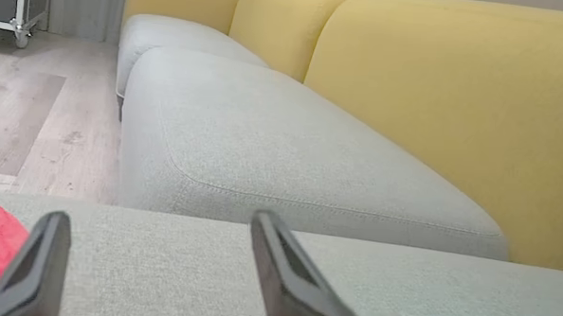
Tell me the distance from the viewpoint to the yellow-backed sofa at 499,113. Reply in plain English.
The depth is 95.1 centimeters.
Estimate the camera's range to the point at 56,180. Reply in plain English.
About 114.6 centimeters from the camera.
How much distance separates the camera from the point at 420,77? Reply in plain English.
It's about 117.6 centimeters away.
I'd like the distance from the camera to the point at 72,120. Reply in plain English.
Looks like 160.7 centimeters.
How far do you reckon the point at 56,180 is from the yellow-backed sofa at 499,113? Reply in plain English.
Estimated: 99.8 centimeters.
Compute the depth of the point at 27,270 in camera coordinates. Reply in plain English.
Somewhere near 7.7 centimeters.
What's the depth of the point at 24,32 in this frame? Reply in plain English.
Roughly 229.4 centimeters.
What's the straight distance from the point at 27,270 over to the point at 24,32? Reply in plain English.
It comes to 267.8 centimeters.
